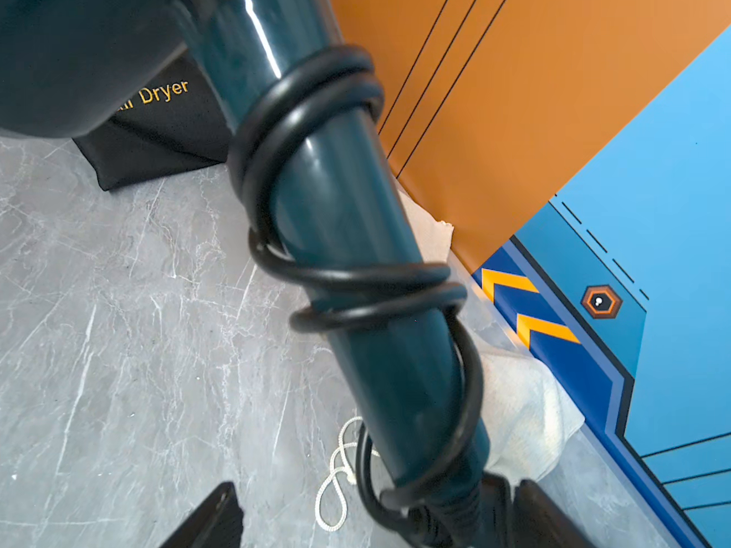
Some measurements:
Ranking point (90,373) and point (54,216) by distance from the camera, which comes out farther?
point (54,216)
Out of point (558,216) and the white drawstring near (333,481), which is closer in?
white drawstring near (333,481)
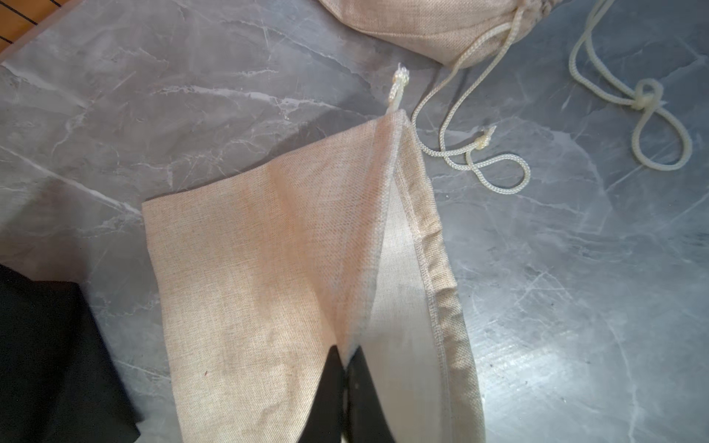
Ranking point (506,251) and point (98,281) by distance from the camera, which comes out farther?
point (98,281)
